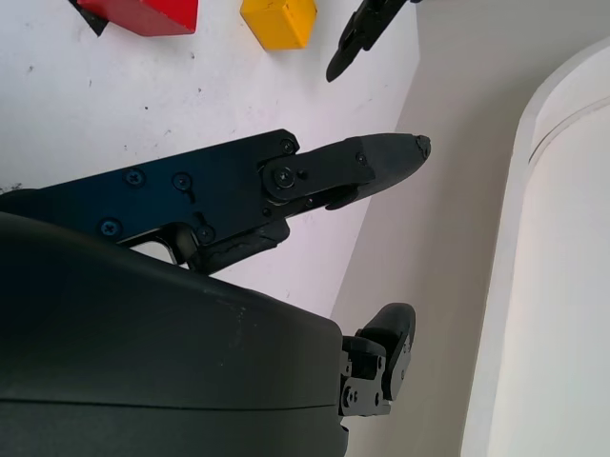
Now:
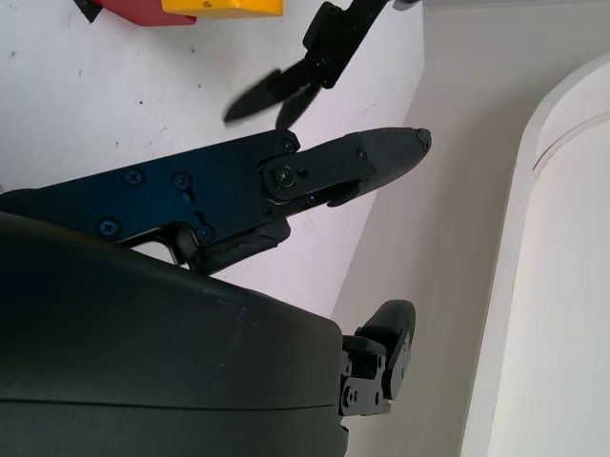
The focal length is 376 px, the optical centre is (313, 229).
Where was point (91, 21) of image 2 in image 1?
[98, 34]
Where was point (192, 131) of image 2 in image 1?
[194, 133]
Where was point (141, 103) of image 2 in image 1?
[146, 108]
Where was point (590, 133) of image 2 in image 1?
[586, 121]
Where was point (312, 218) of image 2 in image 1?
[312, 214]
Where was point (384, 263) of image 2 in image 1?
[385, 256]
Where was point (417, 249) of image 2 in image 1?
[418, 242]
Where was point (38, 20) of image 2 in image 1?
[52, 36]
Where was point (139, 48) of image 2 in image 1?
[143, 56]
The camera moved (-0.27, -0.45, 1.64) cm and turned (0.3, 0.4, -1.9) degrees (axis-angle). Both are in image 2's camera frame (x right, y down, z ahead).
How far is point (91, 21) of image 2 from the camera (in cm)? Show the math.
In image 1: (98, 34)
Lens distortion: small
With the camera's turn undone = (98, 34) rotated by (-0.3, -0.4, 1.9) degrees = (102, 29)
Parallax in x = 102 - 91 = 11 px
Pixels from centre = 102 - 313 = -211 px
Depth = (focal length · move right - pixels from centre · move ahead) / parallax = (376 · (-0.27) - (-211) · 1.64) / 11 = (-101.52 - (-346.04)) / 11 = 244.52 / 11 = 22.2 cm
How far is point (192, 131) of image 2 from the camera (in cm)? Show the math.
In image 1: (194, 133)
Lens distortion: small
With the camera's turn undone = (194, 133) rotated by (-0.3, -0.4, 1.9) degrees = (194, 131)
Parallax in x = 194 - 192 = 2 px, too small to triangulate
Depth by eye ≈ 31.1 cm
